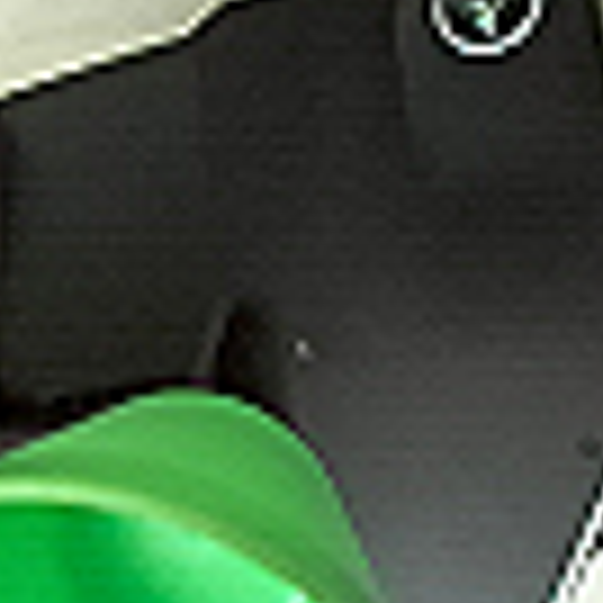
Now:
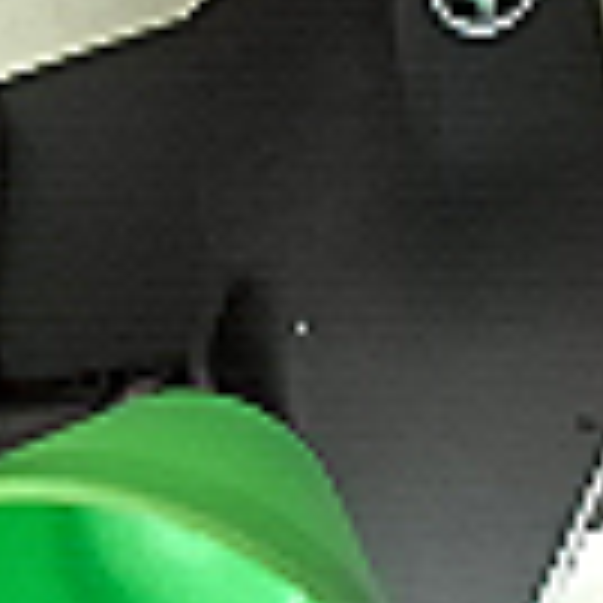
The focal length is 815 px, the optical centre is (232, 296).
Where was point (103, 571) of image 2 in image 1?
moved
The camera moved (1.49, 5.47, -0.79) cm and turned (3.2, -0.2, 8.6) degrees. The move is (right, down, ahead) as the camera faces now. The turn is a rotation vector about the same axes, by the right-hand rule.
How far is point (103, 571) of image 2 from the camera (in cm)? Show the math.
Match in image 1: it moved, so can't triangulate
Estimated depth ≈ 17.8 cm
